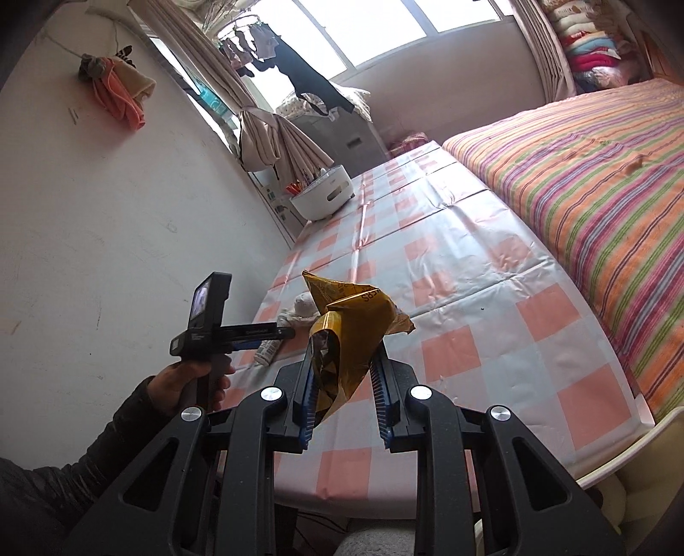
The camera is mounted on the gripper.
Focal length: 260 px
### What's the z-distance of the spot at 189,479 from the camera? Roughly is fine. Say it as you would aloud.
Four centimetres.

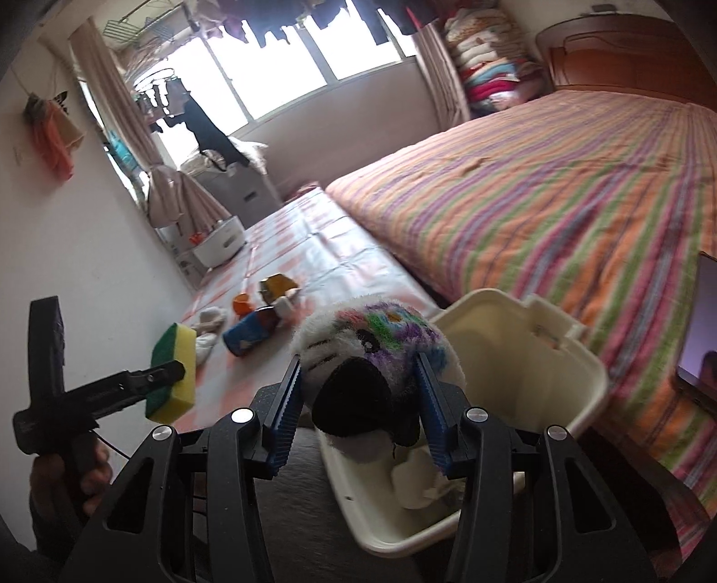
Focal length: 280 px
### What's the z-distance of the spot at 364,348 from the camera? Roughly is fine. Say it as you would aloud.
Eleven centimetres.

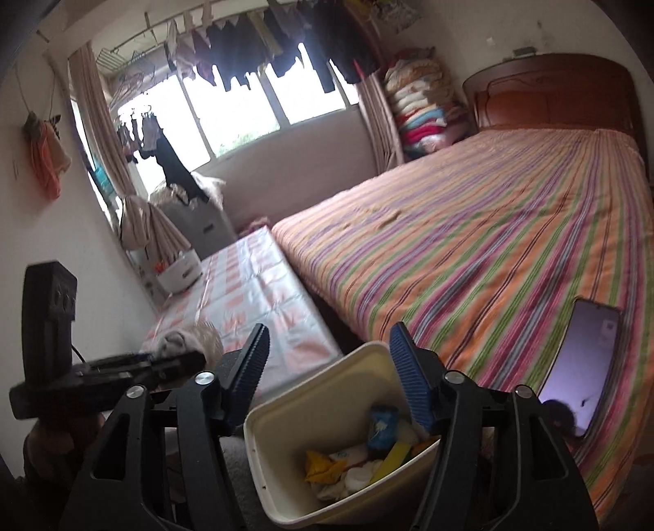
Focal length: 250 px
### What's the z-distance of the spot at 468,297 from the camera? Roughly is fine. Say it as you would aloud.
Thirty-one centimetres.

